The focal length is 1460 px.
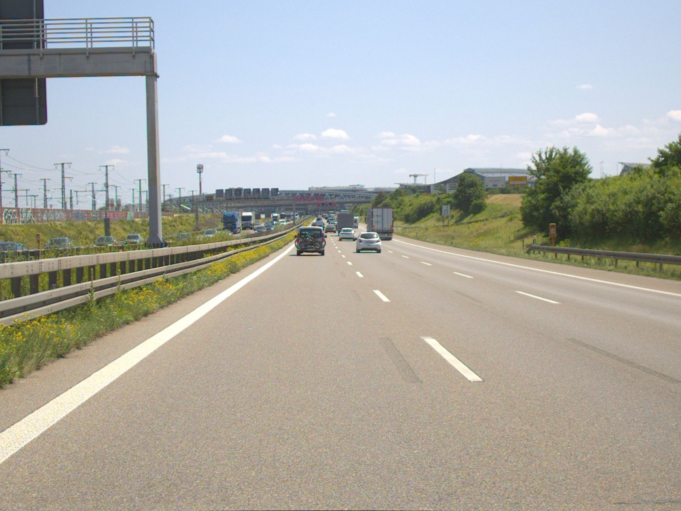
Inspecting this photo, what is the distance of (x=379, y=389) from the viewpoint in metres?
14.5

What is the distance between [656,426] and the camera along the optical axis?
39.2 ft

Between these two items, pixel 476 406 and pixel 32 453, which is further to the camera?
pixel 476 406

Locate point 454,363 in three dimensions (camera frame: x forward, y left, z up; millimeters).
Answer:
(17611, -1373, -1290)

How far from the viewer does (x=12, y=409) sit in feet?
41.6

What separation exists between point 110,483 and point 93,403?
416cm

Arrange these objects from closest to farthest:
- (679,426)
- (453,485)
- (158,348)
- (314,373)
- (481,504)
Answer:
(481,504) → (453,485) → (679,426) → (314,373) → (158,348)

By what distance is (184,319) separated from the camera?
26.1 m

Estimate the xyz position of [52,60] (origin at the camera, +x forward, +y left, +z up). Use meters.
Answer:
(47.46, 9.41, 6.33)

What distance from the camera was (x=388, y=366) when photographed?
56.1 feet

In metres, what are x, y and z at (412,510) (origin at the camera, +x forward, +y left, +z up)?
(8.27, -0.41, -1.43)

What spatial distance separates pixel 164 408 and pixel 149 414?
405mm

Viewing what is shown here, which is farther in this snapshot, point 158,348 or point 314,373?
point 158,348

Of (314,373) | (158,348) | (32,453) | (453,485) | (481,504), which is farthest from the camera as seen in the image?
(158,348)

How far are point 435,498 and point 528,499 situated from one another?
1.84ft

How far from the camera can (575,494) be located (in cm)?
880

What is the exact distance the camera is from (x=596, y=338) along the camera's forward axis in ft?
71.3

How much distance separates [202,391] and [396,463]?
464cm

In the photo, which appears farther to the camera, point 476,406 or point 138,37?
point 138,37

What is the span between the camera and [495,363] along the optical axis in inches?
694

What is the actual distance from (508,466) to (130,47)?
3927 centimetres

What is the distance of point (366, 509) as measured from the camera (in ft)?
27.2

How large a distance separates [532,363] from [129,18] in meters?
32.4
